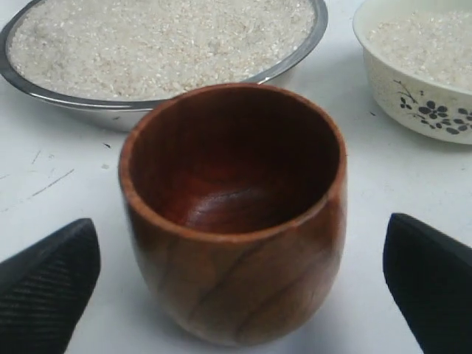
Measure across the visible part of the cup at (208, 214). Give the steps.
Physical size ≈ 6.1 cm
Opposite edges: (127, 214), (345, 214)
Size in the image = 345 - 127 = 218 px
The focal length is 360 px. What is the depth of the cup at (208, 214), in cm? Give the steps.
Distance = focal length × physical size / size in the image = 360 × 6.1 / 218 = 10.1 cm
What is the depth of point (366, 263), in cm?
16.4
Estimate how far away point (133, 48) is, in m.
0.24
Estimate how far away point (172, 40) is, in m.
0.25
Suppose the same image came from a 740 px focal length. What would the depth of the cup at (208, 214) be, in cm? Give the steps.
Distance = focal length × physical size / size in the image = 740 × 6.1 / 218 = 20.7 cm
